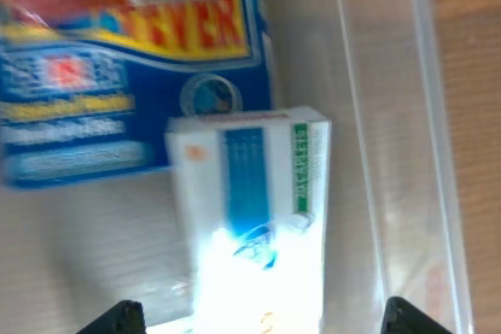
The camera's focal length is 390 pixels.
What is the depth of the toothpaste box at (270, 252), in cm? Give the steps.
Real size ≈ 4.5 cm
Edges: (192, 260), (322, 247)
Size in pixels = sqrt((322 - 192)^2 + (260 - 247)^2) = 131 px
Distance = focal length * real size / size in pixels = 390 * 4.5 / 131 = 13.4 cm
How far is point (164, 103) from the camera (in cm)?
14.7
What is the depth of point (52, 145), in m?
0.139
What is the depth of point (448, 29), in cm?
20.4
